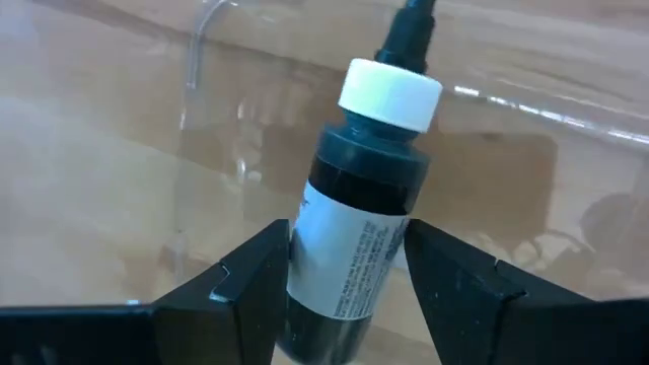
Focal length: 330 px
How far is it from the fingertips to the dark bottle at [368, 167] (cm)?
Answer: ~3.3cm
